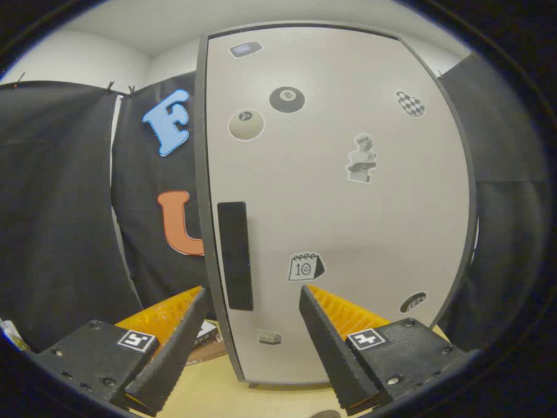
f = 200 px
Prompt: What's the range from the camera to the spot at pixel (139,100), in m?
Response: roughly 0.892 meters

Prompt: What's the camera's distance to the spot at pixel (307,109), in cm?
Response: roughly 21.7 centimeters

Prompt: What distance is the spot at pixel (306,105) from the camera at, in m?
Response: roughly 0.217 meters

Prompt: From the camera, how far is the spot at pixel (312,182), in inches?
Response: roughly 8.9 inches

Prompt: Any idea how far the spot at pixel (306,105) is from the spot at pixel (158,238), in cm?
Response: roughly 96.7 centimeters

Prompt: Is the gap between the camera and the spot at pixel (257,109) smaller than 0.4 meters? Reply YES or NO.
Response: YES

